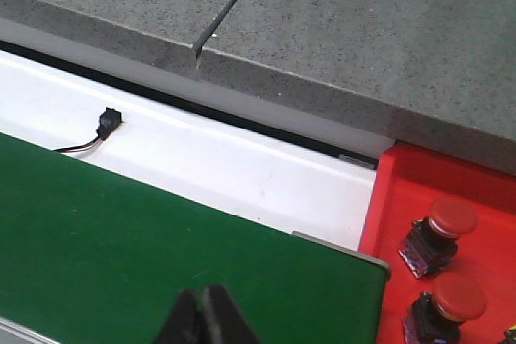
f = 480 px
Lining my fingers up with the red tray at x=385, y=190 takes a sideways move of seven inches to the right.
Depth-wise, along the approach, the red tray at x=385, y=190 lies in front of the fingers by fourteen inches.
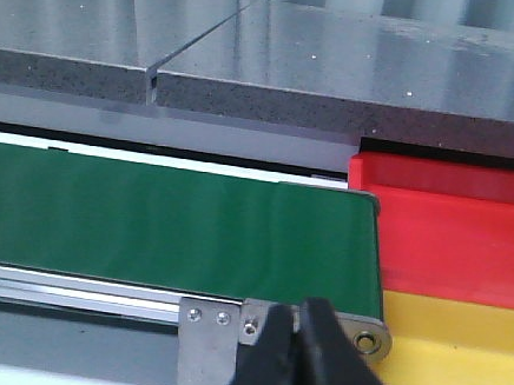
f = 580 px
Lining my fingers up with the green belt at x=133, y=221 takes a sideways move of four inches to the left.
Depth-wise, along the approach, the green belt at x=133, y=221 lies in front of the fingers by nine inches.
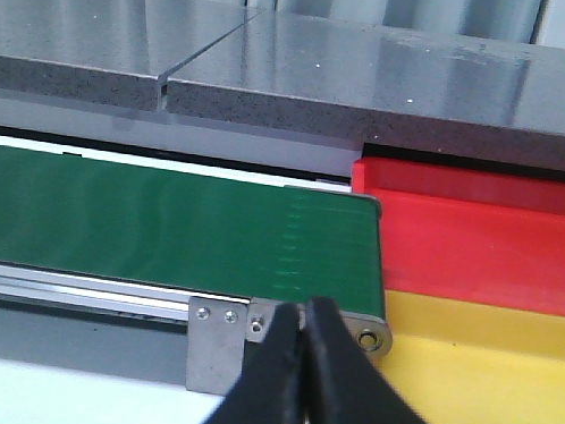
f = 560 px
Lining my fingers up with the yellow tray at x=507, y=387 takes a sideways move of five inches to the right.
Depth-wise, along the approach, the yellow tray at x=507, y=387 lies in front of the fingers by eight inches.
